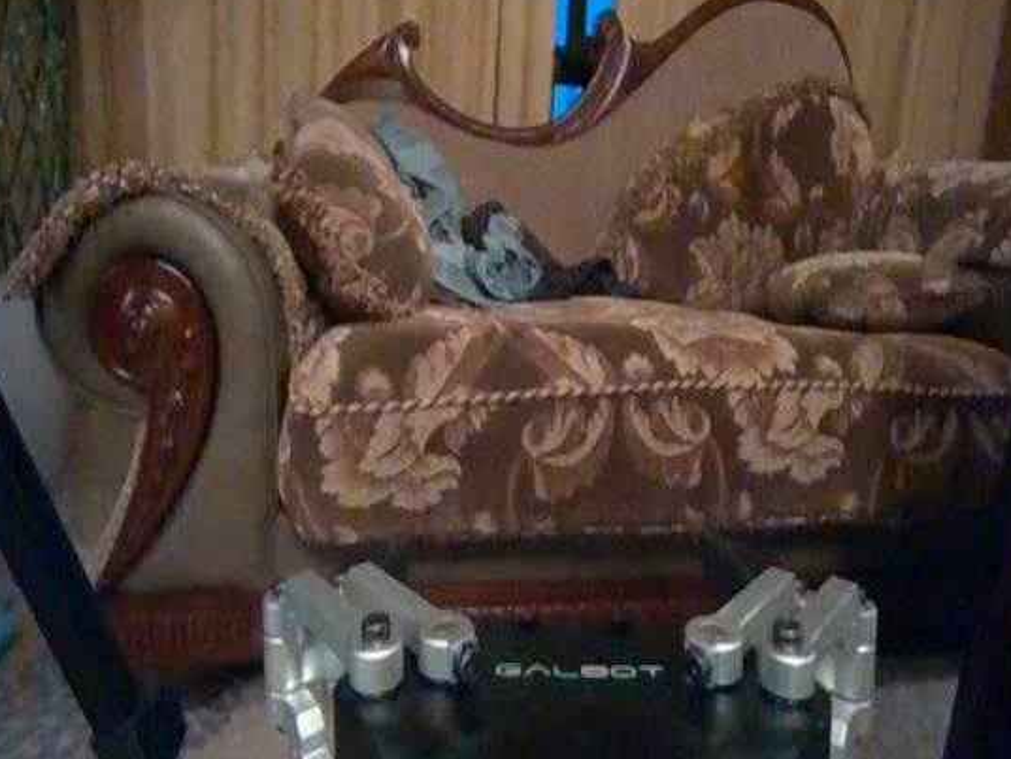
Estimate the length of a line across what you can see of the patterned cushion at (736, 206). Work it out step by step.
Real size: about 75.1 cm
Edges: (622, 277), (866, 127)
Size in the image = sqrt((866 - 622)^2 + (277 - 127)^2) = 286 px
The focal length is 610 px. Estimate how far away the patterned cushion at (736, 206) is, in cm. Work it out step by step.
Distance = focal length * real size / size in the image = 610 * 75.1 / 286 = 160.2 cm
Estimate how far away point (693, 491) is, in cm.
91.2
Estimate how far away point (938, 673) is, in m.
1.14
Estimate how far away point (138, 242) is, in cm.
79.9
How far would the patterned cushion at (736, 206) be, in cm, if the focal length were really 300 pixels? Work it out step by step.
Distance = focal length * real size / size in the image = 300 * 75.1 / 286 = 78.8 cm
